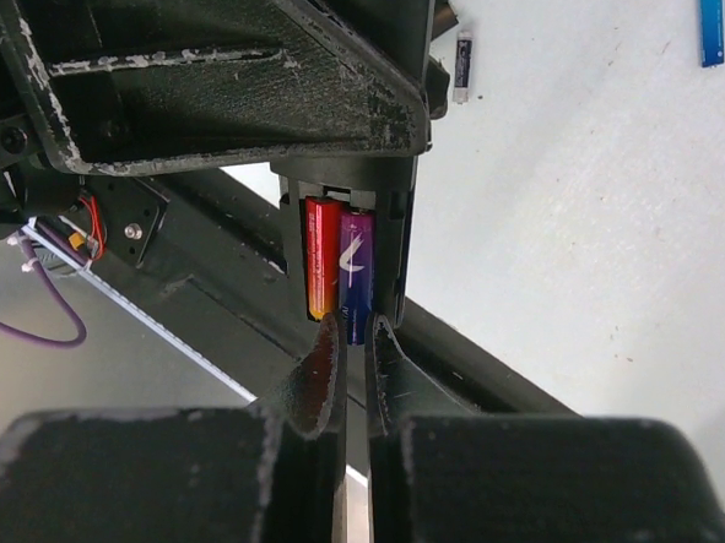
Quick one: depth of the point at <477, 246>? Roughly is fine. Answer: 34 cm
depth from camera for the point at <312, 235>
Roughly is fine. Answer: 14 cm
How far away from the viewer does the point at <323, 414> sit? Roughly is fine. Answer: 7 cm
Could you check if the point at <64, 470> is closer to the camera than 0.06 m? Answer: yes
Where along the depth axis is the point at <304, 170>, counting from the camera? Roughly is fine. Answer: 13 cm
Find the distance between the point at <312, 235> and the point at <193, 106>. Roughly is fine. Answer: 5 cm
